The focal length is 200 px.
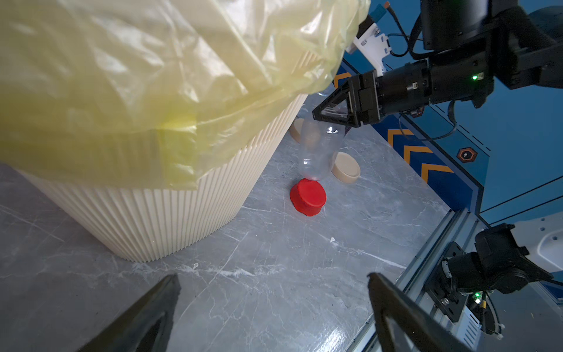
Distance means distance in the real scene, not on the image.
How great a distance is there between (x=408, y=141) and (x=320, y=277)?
0.627 metres

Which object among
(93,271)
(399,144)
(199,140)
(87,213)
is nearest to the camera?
(199,140)

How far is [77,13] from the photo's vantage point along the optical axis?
0.130ft

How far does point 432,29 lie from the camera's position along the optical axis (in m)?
0.222

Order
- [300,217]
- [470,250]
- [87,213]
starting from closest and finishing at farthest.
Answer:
[87,213] < [300,217] < [470,250]

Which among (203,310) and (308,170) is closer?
(203,310)

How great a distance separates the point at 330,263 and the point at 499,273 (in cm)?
29.9

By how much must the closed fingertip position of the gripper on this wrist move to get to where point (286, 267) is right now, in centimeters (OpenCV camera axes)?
(1.7, 9.2, 22.2)

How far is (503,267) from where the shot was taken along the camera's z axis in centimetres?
34.0

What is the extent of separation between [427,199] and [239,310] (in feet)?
1.965

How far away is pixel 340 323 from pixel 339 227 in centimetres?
15.4

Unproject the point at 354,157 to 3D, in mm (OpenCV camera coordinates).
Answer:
(224, -40, 558)

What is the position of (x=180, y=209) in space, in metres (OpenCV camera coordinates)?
(-0.083, 0.030, 0.173)

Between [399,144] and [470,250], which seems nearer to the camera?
[470,250]

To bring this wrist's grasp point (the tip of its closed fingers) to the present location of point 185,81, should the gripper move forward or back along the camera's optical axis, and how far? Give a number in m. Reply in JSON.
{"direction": "back", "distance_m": 0.039}

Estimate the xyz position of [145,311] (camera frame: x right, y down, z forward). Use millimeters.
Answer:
(-47, 47, 71)

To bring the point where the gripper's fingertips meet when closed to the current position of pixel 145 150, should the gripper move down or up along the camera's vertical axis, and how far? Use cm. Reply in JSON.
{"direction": "up", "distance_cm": 5.8}

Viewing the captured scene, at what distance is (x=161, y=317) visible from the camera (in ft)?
0.263

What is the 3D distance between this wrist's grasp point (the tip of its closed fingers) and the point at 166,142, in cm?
7.6

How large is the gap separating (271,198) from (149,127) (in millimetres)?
327

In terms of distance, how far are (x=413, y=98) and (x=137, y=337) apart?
0.327 metres

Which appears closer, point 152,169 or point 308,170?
point 152,169

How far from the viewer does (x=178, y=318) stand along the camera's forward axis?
0.237 meters

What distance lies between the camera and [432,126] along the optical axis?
656 millimetres

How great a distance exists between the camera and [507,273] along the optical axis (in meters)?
0.338

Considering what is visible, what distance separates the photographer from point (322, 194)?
0.394 m

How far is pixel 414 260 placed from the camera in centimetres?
42.8
